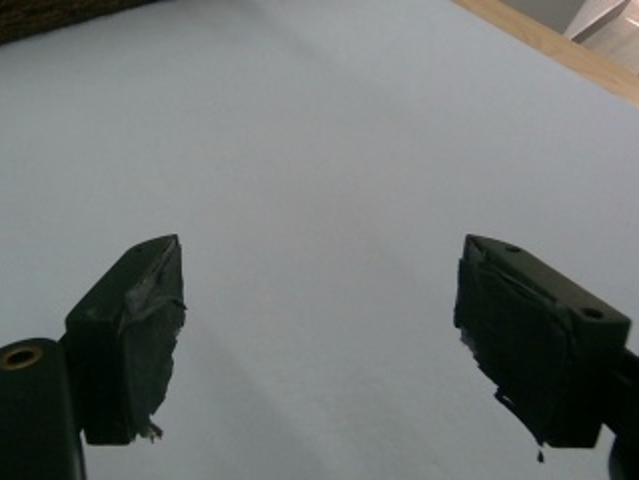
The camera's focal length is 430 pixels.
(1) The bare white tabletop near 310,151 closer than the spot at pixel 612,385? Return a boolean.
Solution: False
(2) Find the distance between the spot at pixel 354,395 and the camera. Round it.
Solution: Approximately 18 centimetres.
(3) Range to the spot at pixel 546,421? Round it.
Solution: The spot at pixel 546,421 sits about 8 centimetres away.
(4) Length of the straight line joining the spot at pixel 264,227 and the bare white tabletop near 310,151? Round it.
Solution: They're about 6 centimetres apart.
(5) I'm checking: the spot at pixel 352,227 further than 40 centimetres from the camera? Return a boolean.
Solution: False
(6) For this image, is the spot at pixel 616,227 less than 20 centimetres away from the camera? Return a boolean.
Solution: False
